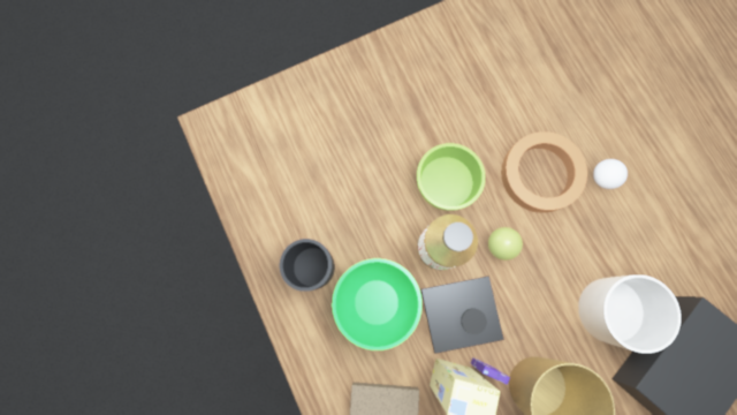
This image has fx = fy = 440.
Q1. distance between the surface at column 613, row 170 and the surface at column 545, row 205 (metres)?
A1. About 0.098 meters

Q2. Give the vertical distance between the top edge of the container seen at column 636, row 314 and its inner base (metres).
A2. About 0.064 meters

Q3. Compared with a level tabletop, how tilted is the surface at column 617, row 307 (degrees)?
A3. About 0 deg

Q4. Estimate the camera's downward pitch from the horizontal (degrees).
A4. About 80 deg

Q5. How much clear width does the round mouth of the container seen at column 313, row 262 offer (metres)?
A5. About 0.054 meters

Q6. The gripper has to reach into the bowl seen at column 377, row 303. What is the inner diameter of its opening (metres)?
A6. About 0.101 meters

